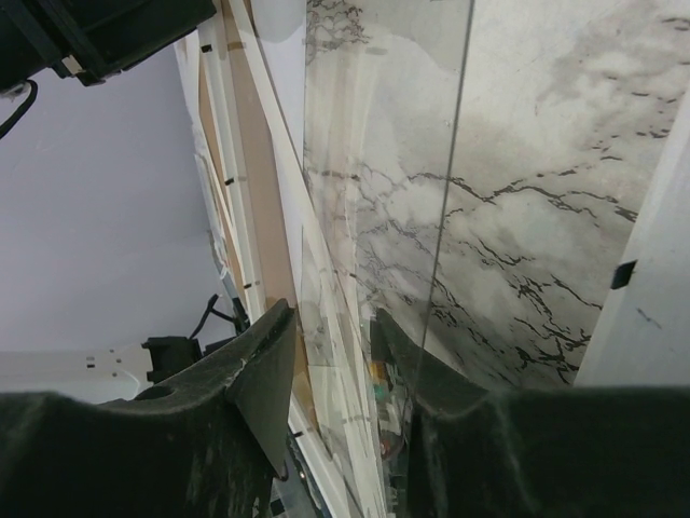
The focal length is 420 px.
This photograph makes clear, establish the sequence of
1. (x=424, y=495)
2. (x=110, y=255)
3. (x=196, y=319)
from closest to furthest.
1. (x=424, y=495)
2. (x=110, y=255)
3. (x=196, y=319)

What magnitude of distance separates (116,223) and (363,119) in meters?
0.693

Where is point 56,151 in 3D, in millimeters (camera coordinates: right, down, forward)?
(-436, -165, 623)

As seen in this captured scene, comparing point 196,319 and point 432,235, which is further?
point 196,319

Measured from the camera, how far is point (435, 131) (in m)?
0.117

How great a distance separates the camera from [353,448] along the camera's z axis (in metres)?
0.273

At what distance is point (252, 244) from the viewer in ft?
1.228

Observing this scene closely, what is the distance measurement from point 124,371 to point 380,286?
440 millimetres

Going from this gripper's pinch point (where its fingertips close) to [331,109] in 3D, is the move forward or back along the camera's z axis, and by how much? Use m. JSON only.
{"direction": "forward", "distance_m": 0.023}

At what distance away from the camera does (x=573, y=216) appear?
0.084 m

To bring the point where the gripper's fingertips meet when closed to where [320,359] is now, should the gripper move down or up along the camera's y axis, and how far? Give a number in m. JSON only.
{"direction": "down", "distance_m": 0.048}

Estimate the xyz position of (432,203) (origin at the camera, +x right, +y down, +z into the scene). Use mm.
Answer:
(25, -17, 126)

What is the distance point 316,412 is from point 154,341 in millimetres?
297

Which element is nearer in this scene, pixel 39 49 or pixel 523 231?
pixel 523 231

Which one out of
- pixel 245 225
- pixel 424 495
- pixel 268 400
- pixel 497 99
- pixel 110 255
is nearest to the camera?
pixel 424 495

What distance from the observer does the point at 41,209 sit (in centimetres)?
65.6

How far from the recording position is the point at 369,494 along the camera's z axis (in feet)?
0.876

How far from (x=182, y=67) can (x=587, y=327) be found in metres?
0.590

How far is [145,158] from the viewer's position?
26.68 inches

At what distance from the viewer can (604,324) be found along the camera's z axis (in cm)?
8.4

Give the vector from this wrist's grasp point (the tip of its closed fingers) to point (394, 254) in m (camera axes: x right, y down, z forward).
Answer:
(0.023, -0.022, 0.007)

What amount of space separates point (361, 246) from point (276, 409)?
7.8 centimetres

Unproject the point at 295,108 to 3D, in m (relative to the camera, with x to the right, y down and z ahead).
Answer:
(-0.026, -0.076, 0.207)

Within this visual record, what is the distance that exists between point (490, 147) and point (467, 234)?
2.5 centimetres

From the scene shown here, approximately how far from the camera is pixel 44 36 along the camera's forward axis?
0.233 meters

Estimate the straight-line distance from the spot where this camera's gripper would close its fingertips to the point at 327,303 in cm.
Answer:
9.5

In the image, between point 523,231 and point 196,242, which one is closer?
point 523,231
